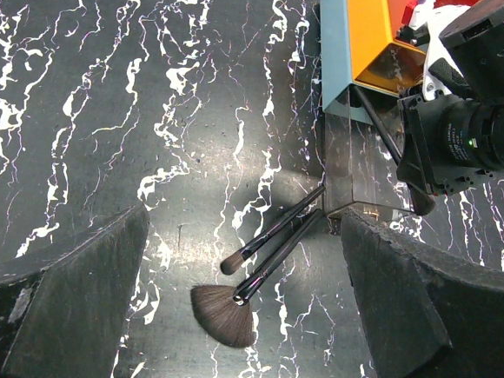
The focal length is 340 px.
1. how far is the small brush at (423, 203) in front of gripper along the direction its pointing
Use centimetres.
Roughly 12.8 centimetres ahead of the tips.
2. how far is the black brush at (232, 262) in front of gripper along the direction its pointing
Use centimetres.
Roughly 7.7 centimetres ahead of the tips.
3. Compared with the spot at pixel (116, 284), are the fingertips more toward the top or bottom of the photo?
The fingertips are nearer the top of the photo than the spot at pixel (116, 284).
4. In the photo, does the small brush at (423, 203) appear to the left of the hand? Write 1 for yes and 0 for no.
0
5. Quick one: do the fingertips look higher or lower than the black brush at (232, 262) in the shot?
The fingertips are higher in the shot.
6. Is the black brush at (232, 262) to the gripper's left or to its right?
Left!
